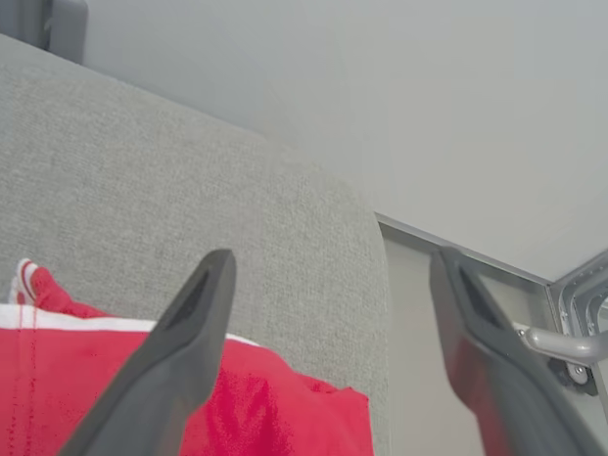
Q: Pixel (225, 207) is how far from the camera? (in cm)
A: 37.7 cm
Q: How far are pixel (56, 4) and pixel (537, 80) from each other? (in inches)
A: 22.9 in
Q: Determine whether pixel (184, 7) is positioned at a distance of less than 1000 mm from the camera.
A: yes
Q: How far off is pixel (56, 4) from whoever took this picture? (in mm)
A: 574 mm
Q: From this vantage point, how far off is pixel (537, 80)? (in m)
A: 0.568 m
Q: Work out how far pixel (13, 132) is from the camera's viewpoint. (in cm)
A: 33.6 cm
